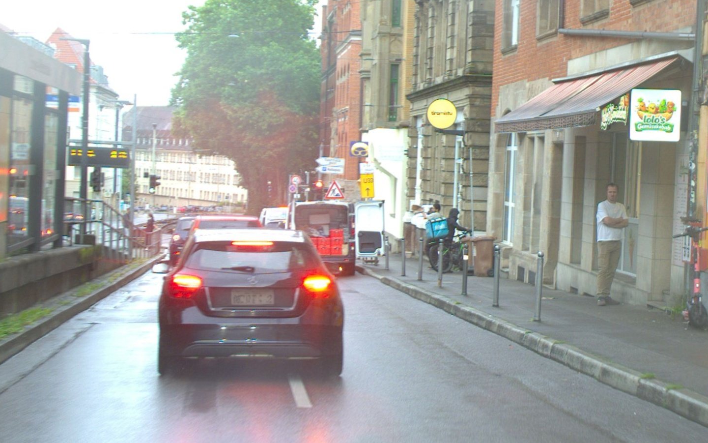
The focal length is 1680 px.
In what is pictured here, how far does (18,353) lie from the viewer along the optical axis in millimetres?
17391

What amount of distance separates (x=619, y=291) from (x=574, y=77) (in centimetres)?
710

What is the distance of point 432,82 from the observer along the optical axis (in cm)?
5634

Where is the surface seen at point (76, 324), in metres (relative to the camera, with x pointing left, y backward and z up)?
(3.80, -23.18, -1.40)

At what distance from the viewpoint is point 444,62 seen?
53.0 metres

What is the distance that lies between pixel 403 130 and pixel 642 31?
36352mm

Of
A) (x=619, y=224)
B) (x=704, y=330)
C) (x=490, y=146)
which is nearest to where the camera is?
(x=704, y=330)

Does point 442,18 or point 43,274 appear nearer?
point 43,274

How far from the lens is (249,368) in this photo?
15338 mm

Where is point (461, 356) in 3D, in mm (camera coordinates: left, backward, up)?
(-1243, -19494, -1554)

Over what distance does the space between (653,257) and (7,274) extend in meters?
10.0

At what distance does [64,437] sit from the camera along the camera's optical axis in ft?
38.7

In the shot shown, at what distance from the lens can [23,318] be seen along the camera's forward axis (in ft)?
67.3

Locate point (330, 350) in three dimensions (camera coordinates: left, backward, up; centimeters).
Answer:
(21, -1519, -115)

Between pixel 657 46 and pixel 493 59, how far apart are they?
59.8 feet

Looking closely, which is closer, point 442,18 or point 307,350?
point 307,350

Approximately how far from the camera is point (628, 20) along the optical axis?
27319 millimetres

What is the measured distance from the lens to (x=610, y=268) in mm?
25602

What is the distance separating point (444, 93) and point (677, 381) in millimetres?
37422

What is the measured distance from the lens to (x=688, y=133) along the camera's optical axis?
73.9ft

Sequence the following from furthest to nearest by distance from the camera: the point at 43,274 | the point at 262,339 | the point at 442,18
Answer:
1. the point at 442,18
2. the point at 43,274
3. the point at 262,339

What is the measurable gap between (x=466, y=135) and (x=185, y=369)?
3312 cm

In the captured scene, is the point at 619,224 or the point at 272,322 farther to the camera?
the point at 619,224
